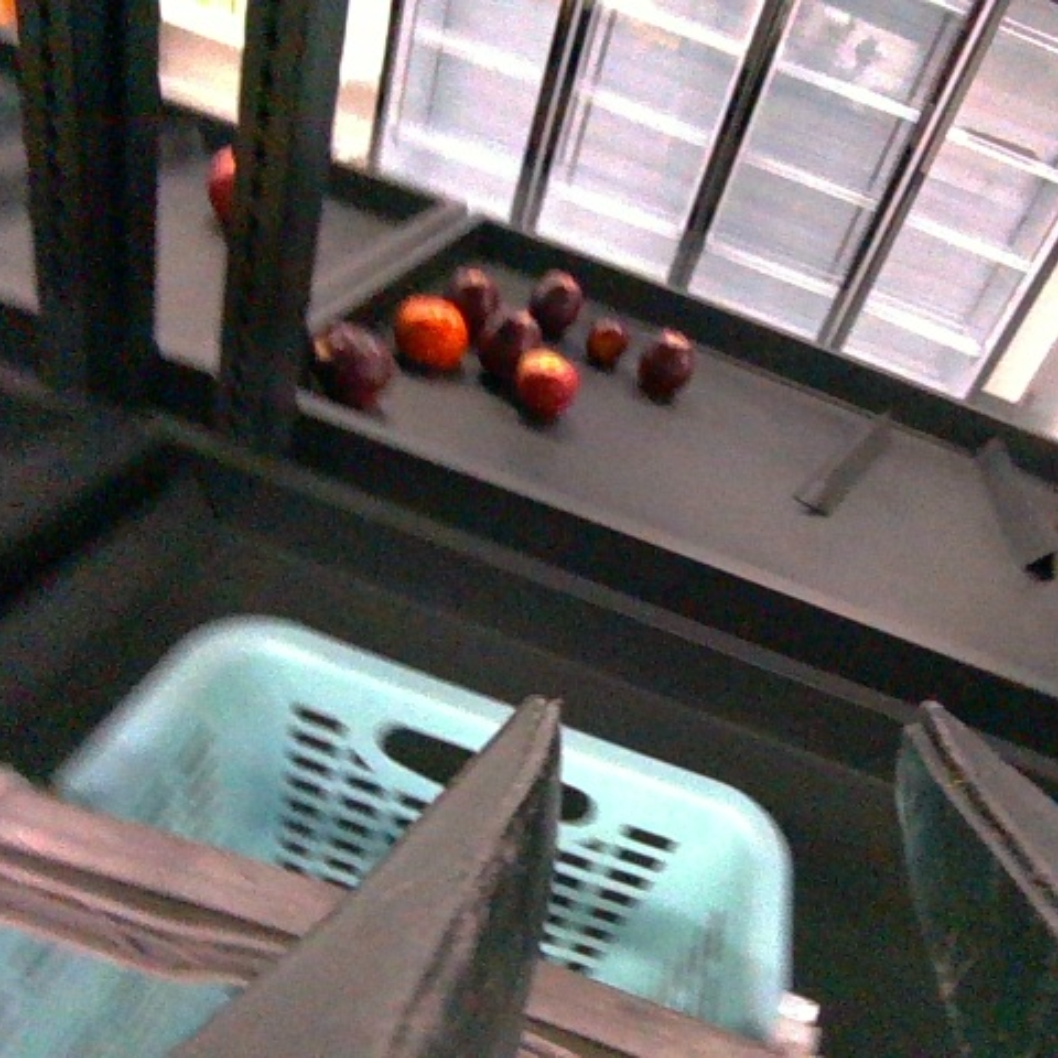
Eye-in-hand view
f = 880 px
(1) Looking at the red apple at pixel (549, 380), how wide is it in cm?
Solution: roughly 8.1 centimeters
